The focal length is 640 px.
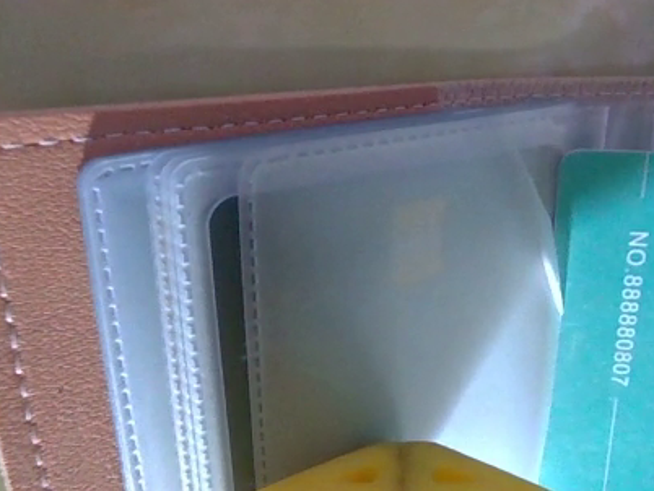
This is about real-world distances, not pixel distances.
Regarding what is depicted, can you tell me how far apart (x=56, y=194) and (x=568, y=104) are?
70mm

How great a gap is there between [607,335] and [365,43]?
0.060 m

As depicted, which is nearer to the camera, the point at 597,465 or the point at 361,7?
the point at 361,7

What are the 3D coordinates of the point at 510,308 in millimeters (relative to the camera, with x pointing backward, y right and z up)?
(-95, 28, -10)

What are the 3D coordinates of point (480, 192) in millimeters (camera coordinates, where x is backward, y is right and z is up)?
(-86, 21, 7)

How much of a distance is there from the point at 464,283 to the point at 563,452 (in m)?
0.043

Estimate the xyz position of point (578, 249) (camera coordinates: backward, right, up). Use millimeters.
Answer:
(-96, 39, -1)

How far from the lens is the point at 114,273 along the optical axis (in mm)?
68

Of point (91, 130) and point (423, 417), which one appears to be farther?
point (423, 417)

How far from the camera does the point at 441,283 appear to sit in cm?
8.7

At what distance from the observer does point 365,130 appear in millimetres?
76

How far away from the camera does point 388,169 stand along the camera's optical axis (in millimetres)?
78

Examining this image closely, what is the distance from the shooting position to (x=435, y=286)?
0.284 ft

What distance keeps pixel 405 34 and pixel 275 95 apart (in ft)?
0.071

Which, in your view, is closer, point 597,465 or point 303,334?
point 303,334

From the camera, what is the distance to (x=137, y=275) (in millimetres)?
69

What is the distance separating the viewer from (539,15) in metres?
0.094

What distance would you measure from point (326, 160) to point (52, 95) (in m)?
0.030

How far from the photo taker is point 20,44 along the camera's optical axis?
6.8 cm

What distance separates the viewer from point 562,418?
0.349 ft

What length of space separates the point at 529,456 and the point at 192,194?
0.076m
